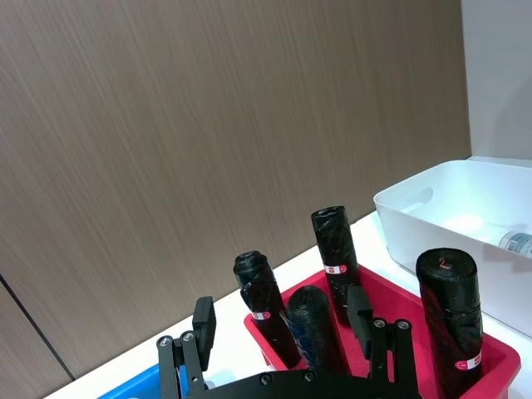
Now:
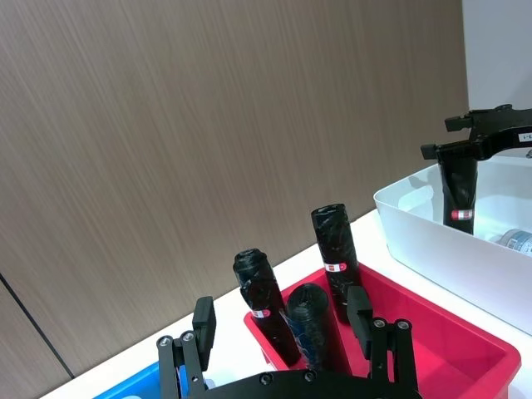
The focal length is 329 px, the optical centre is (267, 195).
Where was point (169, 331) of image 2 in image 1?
[169, 331]
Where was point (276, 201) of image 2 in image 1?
[276, 203]
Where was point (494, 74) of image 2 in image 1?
[493, 76]
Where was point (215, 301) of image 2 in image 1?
[216, 302]
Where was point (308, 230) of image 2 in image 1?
[308, 232]
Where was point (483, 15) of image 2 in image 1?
[482, 17]
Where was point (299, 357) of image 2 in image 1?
[299, 358]
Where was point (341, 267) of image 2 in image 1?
[341, 269]
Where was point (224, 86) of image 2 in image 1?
[225, 88]
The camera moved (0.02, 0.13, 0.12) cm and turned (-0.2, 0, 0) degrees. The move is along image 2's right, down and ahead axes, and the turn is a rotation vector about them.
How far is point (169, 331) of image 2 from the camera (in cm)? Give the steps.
In image 1: (169, 331)
Lens distortion: small
With the camera's turn undone = (169, 331) rotated by (0.2, 0, 0) degrees = (169, 330)
Disparity in y = 330 − 331 = -1 px, too small to triangulate
Estimated depth ≈ 55.0 cm
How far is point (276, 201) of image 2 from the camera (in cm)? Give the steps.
In image 1: (276, 203)
Lens distortion: small
With the camera's turn undone = (276, 203) rotated by (0.2, 0, 0) degrees = (276, 202)
Disparity in y = 202 − 201 = 1 px, too small to triangulate
Estimated depth ≈ 61.9 cm
